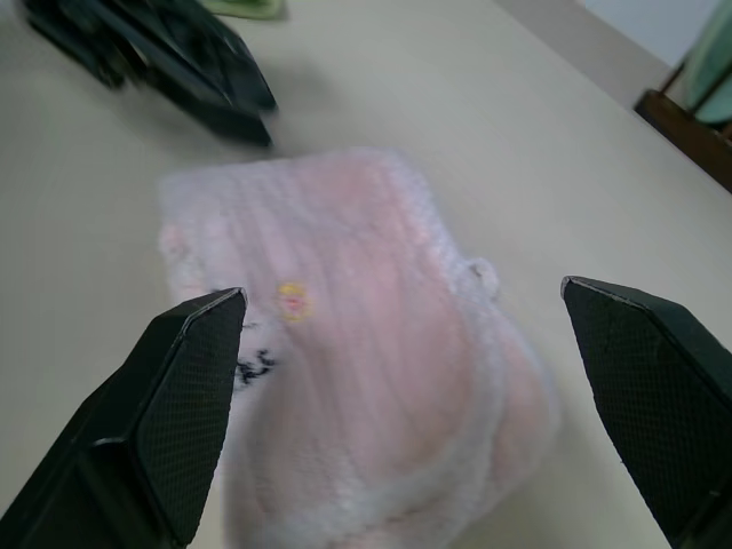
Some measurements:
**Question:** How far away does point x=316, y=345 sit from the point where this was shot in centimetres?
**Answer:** 17.2cm.

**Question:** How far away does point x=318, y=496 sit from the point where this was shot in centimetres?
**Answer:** 13.9cm.

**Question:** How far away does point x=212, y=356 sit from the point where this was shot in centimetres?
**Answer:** 8.2cm.

